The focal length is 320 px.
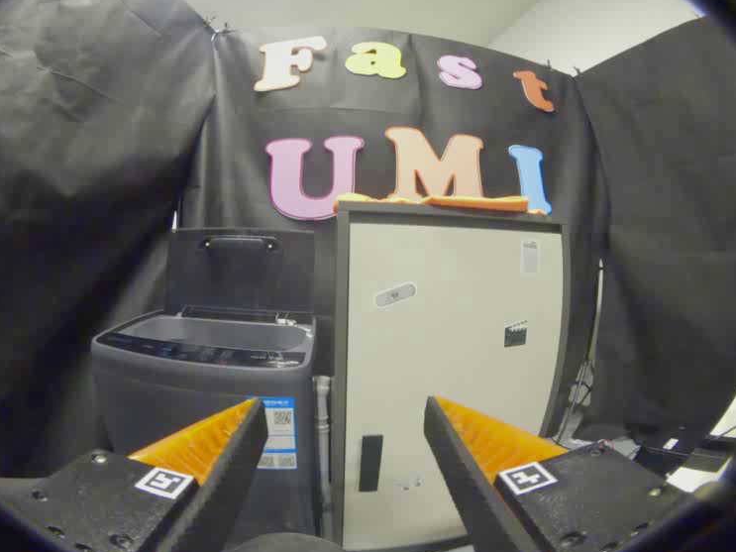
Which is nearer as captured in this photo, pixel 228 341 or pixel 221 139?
pixel 228 341

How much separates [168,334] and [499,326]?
0.653 metres

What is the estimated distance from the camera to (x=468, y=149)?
964 mm

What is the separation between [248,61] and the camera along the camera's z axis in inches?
34.27

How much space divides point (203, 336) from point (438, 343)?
0.493 metres

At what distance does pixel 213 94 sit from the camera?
32.93 inches

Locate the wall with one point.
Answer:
(696, 310)

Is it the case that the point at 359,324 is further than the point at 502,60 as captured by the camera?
No

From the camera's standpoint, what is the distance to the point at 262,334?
61.7 centimetres

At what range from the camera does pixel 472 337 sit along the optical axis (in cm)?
43.3

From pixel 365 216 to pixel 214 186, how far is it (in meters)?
0.692

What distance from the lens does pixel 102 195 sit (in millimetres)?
512

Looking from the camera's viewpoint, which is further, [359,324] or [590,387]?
[590,387]

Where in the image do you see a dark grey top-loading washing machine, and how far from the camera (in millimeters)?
(204, 386), 346 millimeters

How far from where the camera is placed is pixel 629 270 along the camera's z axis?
3.209 ft

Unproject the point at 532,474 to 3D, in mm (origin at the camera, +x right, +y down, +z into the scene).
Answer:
(49, 67, 68)

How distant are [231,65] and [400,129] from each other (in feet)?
2.259

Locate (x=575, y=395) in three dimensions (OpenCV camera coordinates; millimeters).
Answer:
(888, 588, 1090)

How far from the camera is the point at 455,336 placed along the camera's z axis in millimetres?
429

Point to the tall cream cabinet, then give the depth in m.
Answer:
(450,346), 0.428 m
